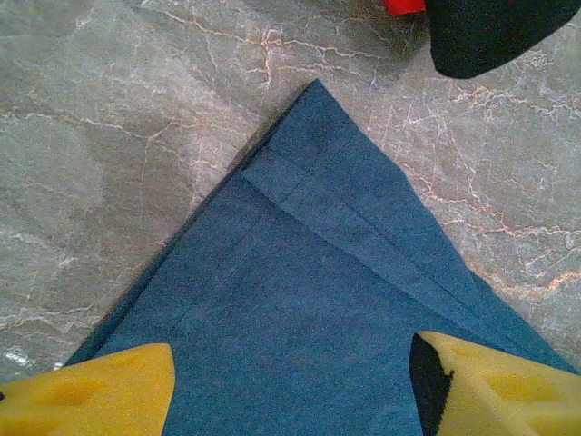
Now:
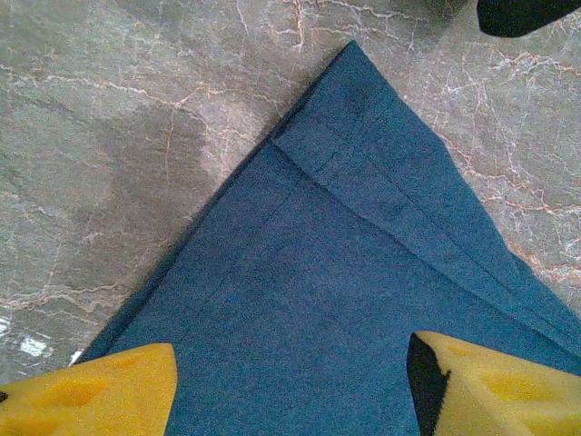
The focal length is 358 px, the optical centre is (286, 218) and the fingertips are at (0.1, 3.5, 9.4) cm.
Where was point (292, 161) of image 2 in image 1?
[259, 191]
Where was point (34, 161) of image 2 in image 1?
[13, 191]
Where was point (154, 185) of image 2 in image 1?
[129, 213]
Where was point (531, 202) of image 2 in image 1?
[491, 224]
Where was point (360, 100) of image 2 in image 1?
[322, 134]
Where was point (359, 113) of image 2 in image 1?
[321, 146]
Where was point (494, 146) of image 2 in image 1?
[455, 173]
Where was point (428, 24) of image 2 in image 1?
[389, 62]
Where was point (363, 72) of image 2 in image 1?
[325, 108]
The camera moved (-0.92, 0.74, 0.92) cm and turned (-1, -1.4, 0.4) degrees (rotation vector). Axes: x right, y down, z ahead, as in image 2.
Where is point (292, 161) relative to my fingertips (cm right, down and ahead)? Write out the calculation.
In image 1: (259, 191)
Lens distortion: small
Corrected for the turn = (259, 191) rotated by (1, 1.4, -0.4) degrees = (268, 185)
Shift in x = 268 - 292 = -24 px
Pixels from centre = 268 - 286 = -18 px
Depth = (focal length × move right - pixels from centre × move ahead) / shift = (358 × (-0.92) - (-18) × 0.92) / (-24) = (-329.36 - (-16.56)) / (-24) = -312.8 / (-24) = 13.0 cm
Right of the camera = (x - centre x) × depth / focal length = (292 - 286) × 13.0 / 358 = 0.2 cm
Down from the camera = (y - centre y) × depth / focal length = (161 - 218) × 13.0 / 358 = -2.1 cm
Offset = (right, down, depth) - fingertips = (0.2, -2.1, 13.0) - (0.1, 3.5, 9.4) = (0.1, -5.6, 3.6) cm
Between the fingers? no
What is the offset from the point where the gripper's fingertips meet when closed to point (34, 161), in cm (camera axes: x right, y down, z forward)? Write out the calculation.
In image 1: (13, 191)
Lens distortion: small
Corrected for the turn = (13, 191) rotated by (1, 1.4, -0.4) degrees = (26, 187)
Shift in y = 187 - 161 = 26 px
Pixels from centre = 187 - 218 = -31 px
Depth = (focal length × move down - pixels from centre × move ahead) / shift = (358 × 0.74 - (-31) × 0.92) / 26 = (264.92 - (-28.52)) / 26 = 293.44 / 26 = 11.3 cm
Right of the camera = (x - centre x) × depth / focal length = (34 - 286) × 11.3 / 358 = -8.0 cm
Down from the camera = (y - centre y) × depth / focal length = (161 - 218) × 11.3 / 358 = -1.8 cm
Offset = (right, down, depth) - fingertips = (-8.0, -1.8, 11.3) - (0.1, 3.5, 9.4) = (-8.1, -5.3, 1.9) cm
Between the fingers? no
